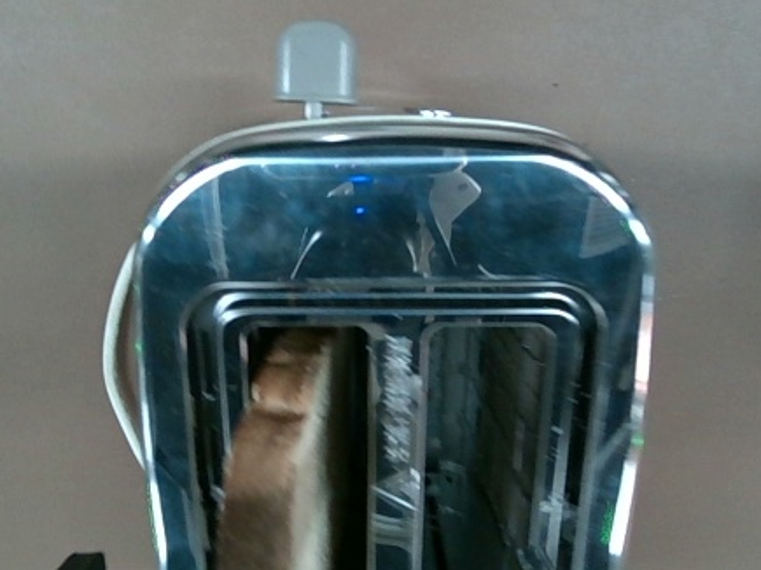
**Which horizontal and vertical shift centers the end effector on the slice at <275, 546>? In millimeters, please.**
Left 9 mm / up 4 mm

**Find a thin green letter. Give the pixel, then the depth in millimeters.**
I'd need a view that shows the thin green letter, and this one doesn't.

